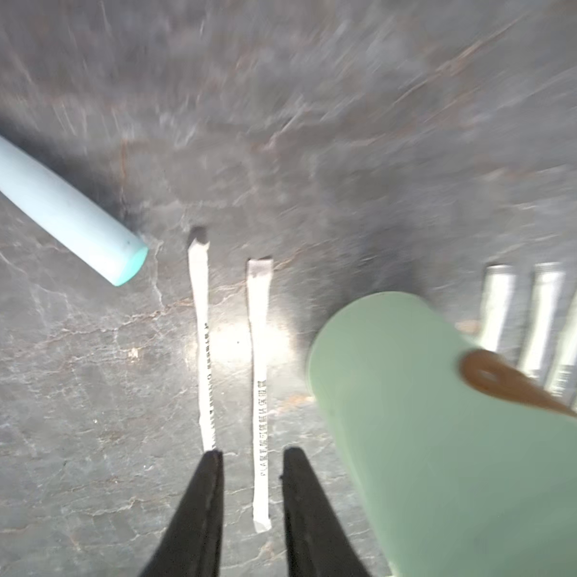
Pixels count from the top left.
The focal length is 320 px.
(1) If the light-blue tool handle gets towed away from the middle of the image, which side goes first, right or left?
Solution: left
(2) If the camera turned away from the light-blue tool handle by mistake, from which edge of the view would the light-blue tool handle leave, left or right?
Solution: left
